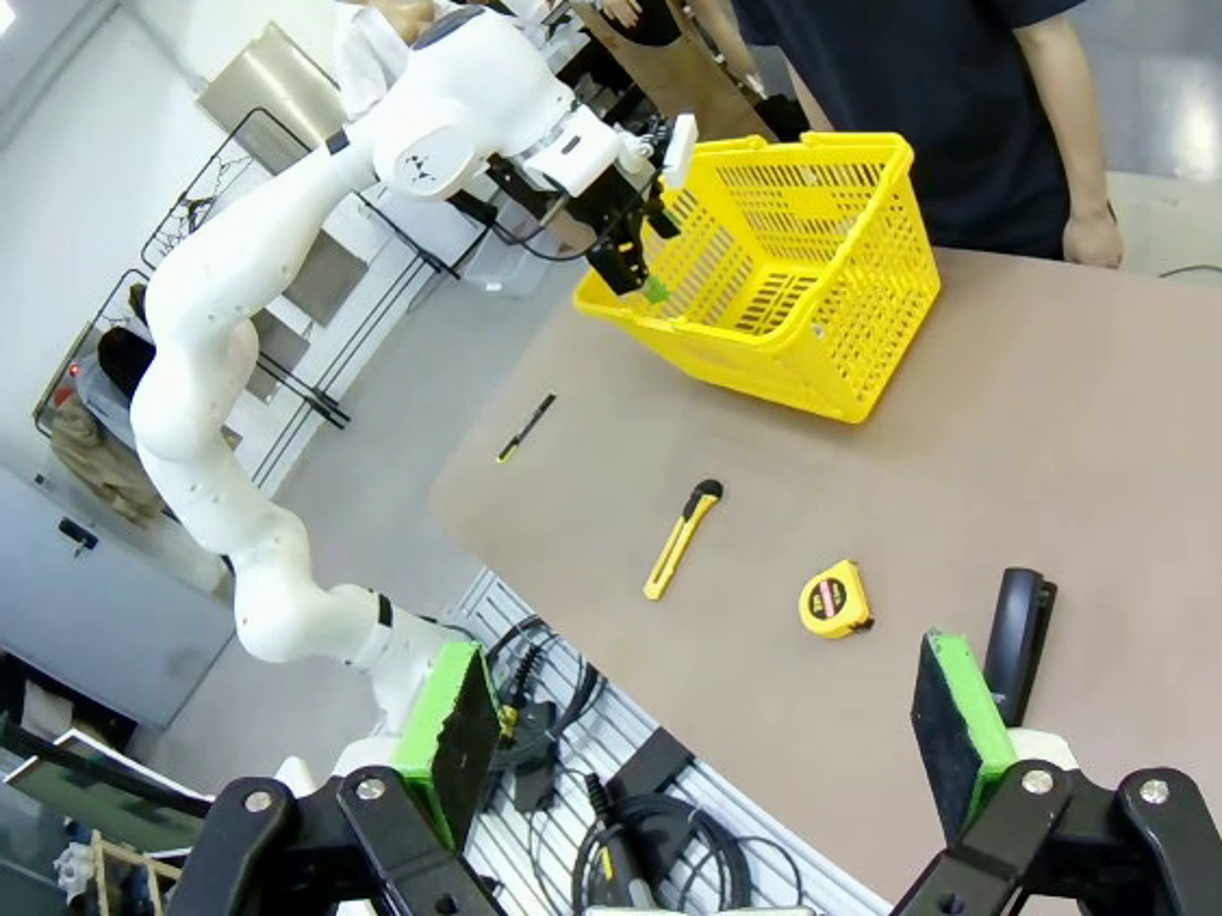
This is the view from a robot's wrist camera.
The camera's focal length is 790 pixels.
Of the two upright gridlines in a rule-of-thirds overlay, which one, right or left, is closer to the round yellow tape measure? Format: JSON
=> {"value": "right"}
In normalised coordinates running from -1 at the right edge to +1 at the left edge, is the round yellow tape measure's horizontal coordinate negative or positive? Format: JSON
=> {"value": "negative"}
